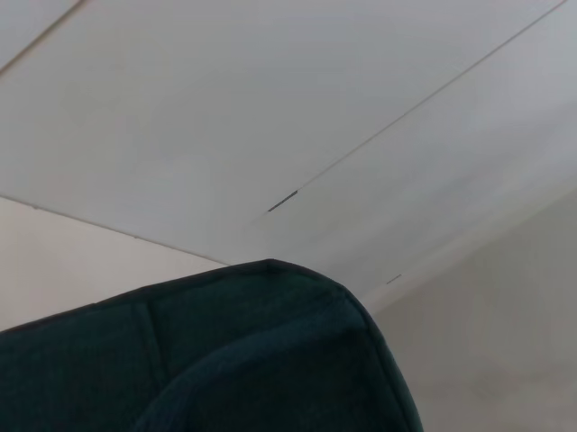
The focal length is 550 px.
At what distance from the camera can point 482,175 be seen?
957mm

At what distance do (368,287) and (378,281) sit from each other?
2.7 centimetres

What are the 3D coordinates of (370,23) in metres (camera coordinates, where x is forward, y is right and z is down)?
(0.455, 0.072, -0.161)

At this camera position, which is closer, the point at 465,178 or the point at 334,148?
the point at 334,148

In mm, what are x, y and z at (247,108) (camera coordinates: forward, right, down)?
(468, -30, -94)

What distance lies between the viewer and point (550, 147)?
39.69 inches

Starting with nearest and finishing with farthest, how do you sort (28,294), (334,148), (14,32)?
(14,32) → (28,294) → (334,148)

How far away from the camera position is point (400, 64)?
0.528 m

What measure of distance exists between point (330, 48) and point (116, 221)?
252 millimetres

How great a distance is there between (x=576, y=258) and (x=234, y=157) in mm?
1335

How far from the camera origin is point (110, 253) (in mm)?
504

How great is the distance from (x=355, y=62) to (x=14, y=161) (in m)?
0.289

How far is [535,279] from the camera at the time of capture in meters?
1.563

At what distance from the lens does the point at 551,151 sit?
1036 mm

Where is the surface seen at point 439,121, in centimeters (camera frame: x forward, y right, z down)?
(68.3, 19.3, -12.0)

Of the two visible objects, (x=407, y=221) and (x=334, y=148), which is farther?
(x=407, y=221)

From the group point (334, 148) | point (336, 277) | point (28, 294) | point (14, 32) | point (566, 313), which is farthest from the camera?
point (566, 313)

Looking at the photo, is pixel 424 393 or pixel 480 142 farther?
pixel 424 393

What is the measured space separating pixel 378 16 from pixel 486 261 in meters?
1.306

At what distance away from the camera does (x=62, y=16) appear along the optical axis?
31.5 cm

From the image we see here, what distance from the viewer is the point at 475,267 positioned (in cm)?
162.2

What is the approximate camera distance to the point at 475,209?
1.140 meters

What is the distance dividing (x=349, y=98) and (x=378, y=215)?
0.365 meters
